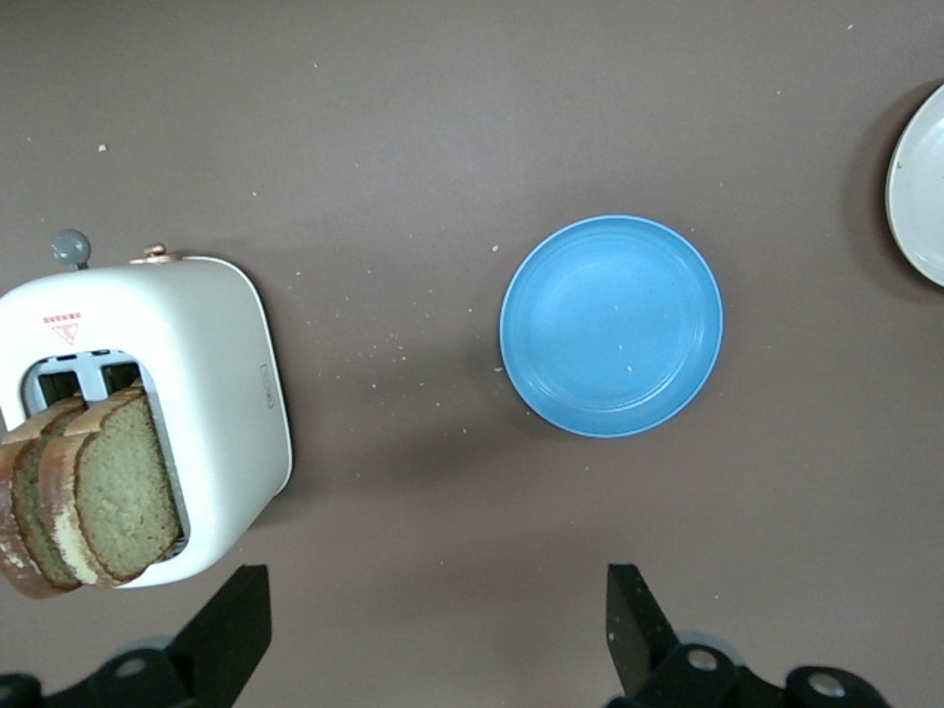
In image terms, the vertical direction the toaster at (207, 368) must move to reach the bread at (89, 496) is down.
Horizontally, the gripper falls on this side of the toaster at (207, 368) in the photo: right
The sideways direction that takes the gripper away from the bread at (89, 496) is right.
